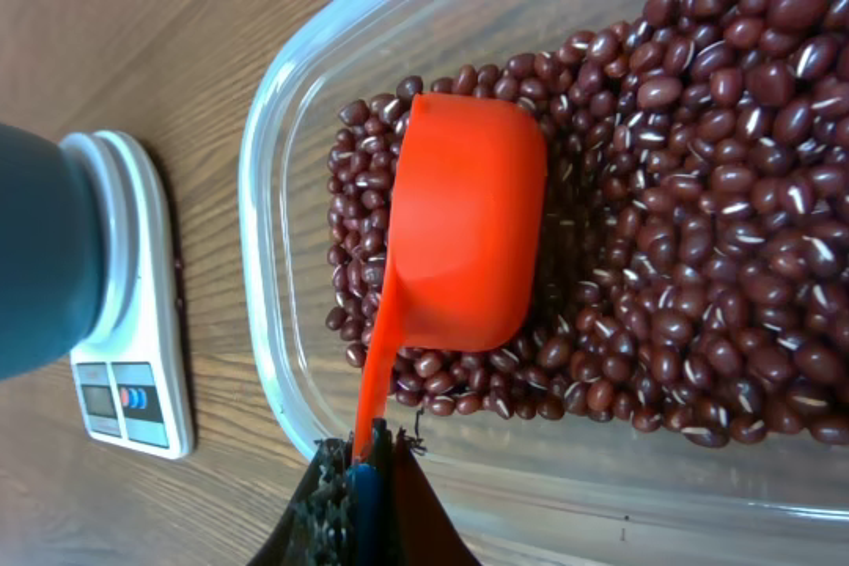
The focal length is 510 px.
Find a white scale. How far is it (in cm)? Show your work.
Pixel: (126, 359)
Opposite edges: (105, 130), (137, 450)
Size in pixels = sqrt((137 - 105)^2 + (450 - 130)^2) = 322 px
Physical size: about 21.3 cm
Distance from the camera = focal length * physical size / size in pixels = 510 * 21.3 / 322 = 33.7 cm
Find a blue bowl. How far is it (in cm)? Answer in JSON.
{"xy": [14, 220], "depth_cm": 25.5}
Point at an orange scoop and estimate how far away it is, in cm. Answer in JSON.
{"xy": [472, 165], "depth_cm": 10.3}
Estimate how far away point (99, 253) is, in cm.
29.9
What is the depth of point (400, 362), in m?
0.147
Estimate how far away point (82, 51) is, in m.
0.431
